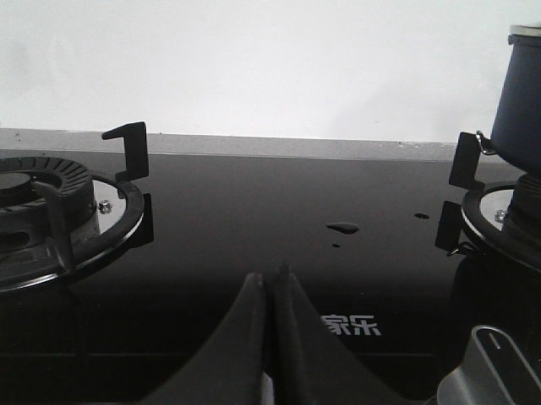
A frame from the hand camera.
Which is nearer to the camera, would you say: pixel (75, 202) or pixel (271, 47)?
pixel (75, 202)
Distance of pixel (205, 30) from camera < 0.3 meters? Write 1 for yes and 0 for no.
0
Quick one: depth of pixel (432, 72) (meters)? Digits only.
0.53
